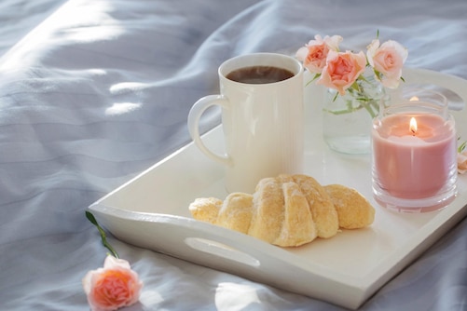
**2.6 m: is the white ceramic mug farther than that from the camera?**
No

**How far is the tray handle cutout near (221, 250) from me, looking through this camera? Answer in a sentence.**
The tray handle cutout near (221, 250) is at a depth of 1.14 m.

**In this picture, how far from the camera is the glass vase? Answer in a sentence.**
The range from the camera to the glass vase is 1.34 m.

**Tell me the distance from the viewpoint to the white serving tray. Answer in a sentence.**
Judging by eye, the white serving tray is 1.16 m from the camera.

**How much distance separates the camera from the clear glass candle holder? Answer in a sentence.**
The distance between the lens and the clear glass candle holder is 1.21 m.

